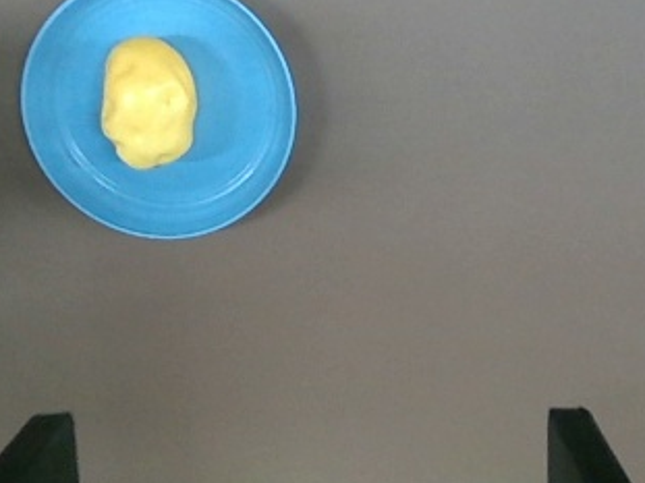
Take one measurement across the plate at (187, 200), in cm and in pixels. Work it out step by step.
Actual size ≈ 19.9 cm
Opposite edges: (21, 104), (295, 104)
Size in pixels = 295 - 21 = 274 px
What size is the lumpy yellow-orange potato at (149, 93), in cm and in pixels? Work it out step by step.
Actual size ≈ 9.0 cm
Opposite edges: (149, 38), (149, 166)
Size in pixels = 166 - 38 = 128 px
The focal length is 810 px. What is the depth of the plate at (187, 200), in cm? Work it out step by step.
Depth = focal length * actual size / size in pixels = 810 * 19.9 / 274 = 58.8 cm
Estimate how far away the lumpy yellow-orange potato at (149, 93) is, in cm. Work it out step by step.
Depth = focal length * actual size / size in pixels = 810 * 9.0 / 128 = 57.0 cm
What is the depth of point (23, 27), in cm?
59.3
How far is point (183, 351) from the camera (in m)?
0.66
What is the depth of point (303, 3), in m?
0.59
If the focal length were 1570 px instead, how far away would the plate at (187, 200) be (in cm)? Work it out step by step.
Depth = focal length * actual size / size in pixels = 1570 * 19.9 / 274 = 114.0 cm
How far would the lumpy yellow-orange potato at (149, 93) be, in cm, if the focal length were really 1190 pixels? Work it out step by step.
Depth = focal length * actual size / size in pixels = 1190 * 9.0 / 128 = 83.7 cm
